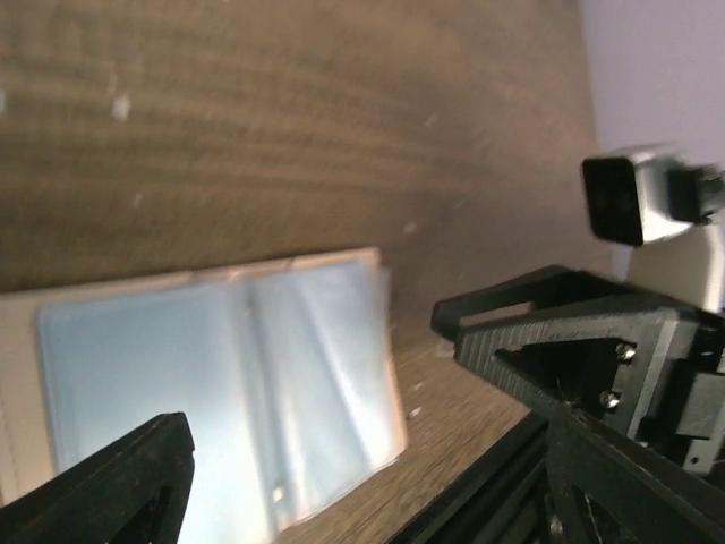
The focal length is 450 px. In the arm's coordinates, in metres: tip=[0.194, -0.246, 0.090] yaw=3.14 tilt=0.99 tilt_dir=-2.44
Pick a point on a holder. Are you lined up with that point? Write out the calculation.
Holder: at (352, 477)
Where the gripper would land if it went straight down: (187, 404)
Offset right in the image ≈ 0.083 m
Offset up in the image ≈ -0.043 m
Image right, in the arm's axes = (cos(yaw), sin(yaw)) = (cos(3.14), sin(3.14)) = (-1.000, 0.002)
Image up, in the arm's axes = (-sin(yaw), cos(yaw)) = (-0.002, -1.000)
Move = offset right · image right + offset up · image up = 0.083 · (-1.000, 0.002) + (-0.043) · (-0.002, -1.000) = (-0.083, 0.043) m
Target = tip + move = (0.194, -0.246) + (-0.083, 0.043) = (0.111, -0.203) m
Length of the move = √((-0.083)² + 0.043²) = 0.093 m
Lined up (within 0.02 m)? 0.093 ≥ 0.02, so no
